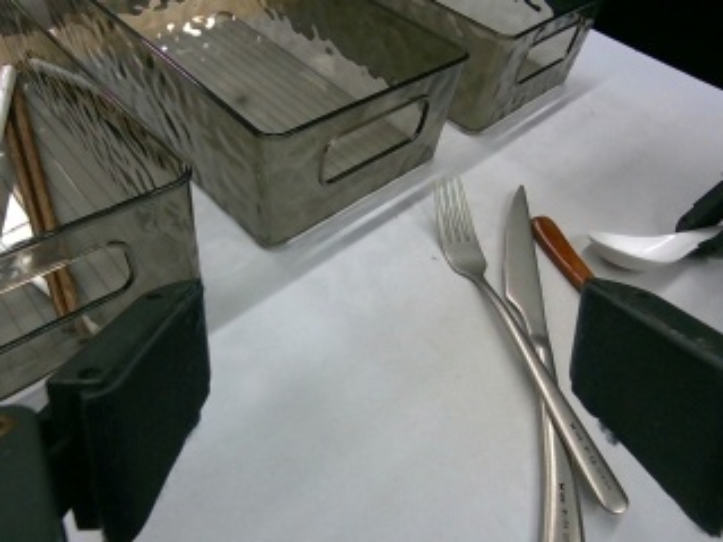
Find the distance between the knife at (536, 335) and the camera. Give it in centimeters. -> Roughly 26 cm
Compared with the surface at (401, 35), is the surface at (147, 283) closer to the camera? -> Yes
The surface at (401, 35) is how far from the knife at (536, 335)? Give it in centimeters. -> Roughly 21 cm
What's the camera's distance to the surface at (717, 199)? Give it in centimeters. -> Roughly 30 cm
